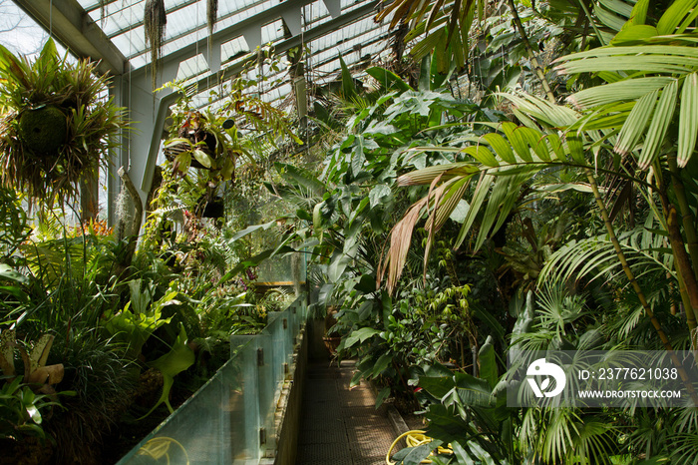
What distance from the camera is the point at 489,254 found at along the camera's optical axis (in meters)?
2.95

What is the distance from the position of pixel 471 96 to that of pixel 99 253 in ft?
11.0

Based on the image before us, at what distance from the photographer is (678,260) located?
1243 mm

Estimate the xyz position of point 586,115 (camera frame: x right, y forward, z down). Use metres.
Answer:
(0.57, 1.09, -0.28)

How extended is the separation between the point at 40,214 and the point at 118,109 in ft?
2.08

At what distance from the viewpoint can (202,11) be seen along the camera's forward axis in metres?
5.26

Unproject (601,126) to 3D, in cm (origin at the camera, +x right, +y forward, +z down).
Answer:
(60, 109, -25)

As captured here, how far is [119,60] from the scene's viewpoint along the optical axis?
5570 millimetres

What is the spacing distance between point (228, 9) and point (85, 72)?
3946 mm

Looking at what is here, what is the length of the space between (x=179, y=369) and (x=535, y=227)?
4.14 m

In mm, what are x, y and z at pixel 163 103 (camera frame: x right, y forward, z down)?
(-1986, 4891, -1379)

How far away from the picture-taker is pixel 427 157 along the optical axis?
269 cm

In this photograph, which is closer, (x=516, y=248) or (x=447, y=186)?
(x=447, y=186)

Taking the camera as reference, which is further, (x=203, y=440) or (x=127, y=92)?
(x=127, y=92)

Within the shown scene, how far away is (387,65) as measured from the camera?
14.5ft

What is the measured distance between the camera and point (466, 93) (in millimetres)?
5086

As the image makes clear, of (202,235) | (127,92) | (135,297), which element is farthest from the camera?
(127,92)

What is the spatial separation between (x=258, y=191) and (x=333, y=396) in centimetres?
250

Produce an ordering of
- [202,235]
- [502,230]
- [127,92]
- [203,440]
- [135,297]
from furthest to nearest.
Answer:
[127,92], [202,235], [502,230], [135,297], [203,440]

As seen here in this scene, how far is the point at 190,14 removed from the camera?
524cm

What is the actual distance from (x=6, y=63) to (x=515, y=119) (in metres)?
2.91

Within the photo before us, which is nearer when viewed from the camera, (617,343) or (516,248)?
(617,343)

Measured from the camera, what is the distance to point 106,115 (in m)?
2.10
